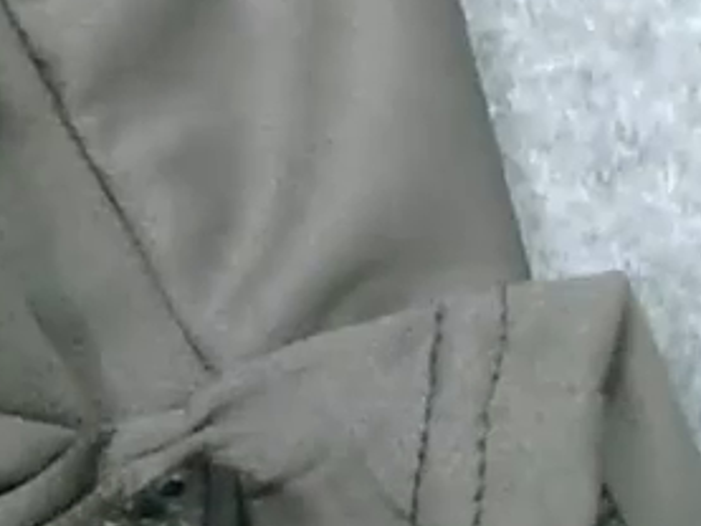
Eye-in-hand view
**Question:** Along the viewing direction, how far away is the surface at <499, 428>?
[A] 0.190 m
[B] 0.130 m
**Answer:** [B] 0.130 m

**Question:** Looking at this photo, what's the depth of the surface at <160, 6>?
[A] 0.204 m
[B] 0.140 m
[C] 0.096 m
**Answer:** [B] 0.140 m

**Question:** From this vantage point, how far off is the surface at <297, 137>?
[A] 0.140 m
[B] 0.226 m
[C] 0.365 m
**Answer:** [A] 0.140 m

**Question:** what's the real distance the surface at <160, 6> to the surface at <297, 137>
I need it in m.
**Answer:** 0.023 m

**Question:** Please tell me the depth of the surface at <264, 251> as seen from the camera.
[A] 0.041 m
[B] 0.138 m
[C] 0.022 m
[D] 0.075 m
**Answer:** [B] 0.138 m

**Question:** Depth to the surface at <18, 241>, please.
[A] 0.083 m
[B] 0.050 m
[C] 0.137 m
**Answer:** [C] 0.137 m

